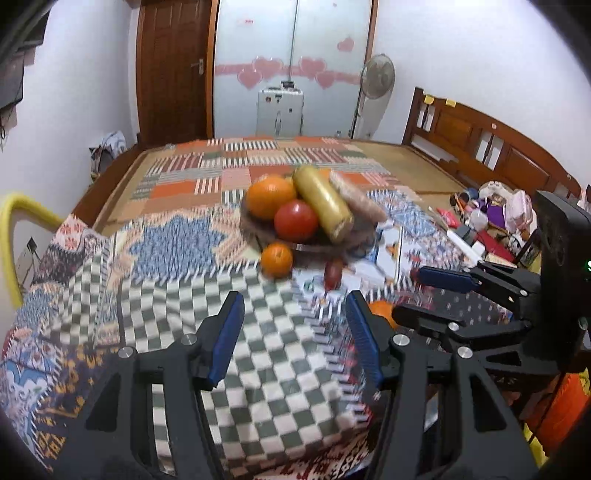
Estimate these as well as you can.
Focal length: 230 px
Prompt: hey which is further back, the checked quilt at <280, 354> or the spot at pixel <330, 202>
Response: My answer is the spot at pixel <330, 202>.

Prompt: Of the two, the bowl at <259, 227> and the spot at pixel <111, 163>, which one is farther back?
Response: The spot at pixel <111, 163> is the farther one.

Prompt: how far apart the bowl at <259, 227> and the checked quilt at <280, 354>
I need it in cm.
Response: Roughly 15.4 centimeters in a straight line.

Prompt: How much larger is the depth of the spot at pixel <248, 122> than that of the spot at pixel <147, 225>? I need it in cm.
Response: Depth difference is 161.4 centimeters.

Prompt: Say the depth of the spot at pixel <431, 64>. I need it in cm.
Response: Looks like 109.5 centimeters.

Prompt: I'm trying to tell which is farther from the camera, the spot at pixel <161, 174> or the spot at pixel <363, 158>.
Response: Looks like the spot at pixel <363, 158>.

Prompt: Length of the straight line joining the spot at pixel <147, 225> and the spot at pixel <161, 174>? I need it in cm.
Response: Best guess: 68.3 centimeters.

